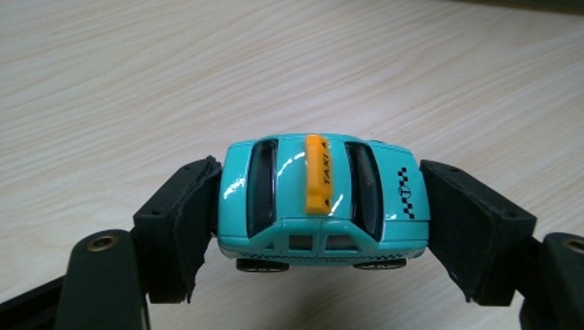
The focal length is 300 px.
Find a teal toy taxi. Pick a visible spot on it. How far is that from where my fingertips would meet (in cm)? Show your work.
Where the fingertips would meet: pixel (319, 182), depth ≈ 11.2 cm
Teal toy taxi: pixel (322, 197), depth ≈ 6.7 cm
Forward = object depth − fingertip depth = 6.7 − 11.2 = -4.5 cm
Right of the fingertips ≈ -0.3 cm
Down from the fingertips ≈ 0.1 cm
Distance = √(forward² + right² + down²) = √((-4.5)² + (-0.3)² + 0.1²) = 4.5 cm
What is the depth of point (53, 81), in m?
0.206
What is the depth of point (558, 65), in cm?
20.2
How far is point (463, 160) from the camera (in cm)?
16.6
